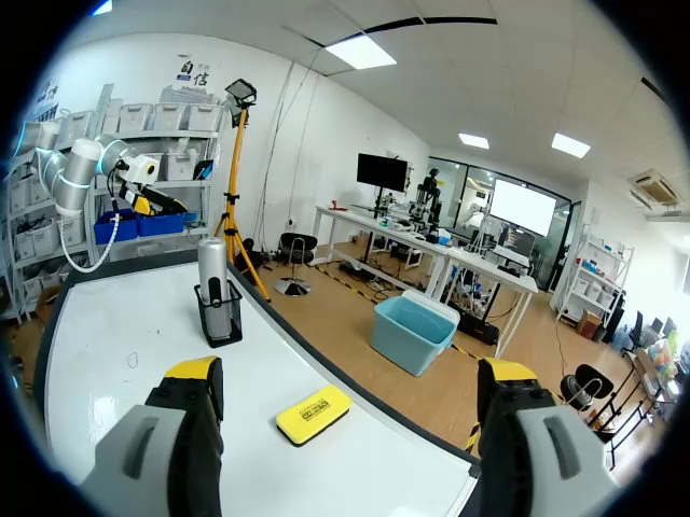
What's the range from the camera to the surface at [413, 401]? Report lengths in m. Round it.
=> 1.2 m
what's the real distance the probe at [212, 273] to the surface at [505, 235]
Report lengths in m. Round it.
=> 2.2 m
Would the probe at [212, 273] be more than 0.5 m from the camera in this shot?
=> No
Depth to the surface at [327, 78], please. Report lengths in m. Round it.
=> 2.4 m
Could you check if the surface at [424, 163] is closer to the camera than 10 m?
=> Yes
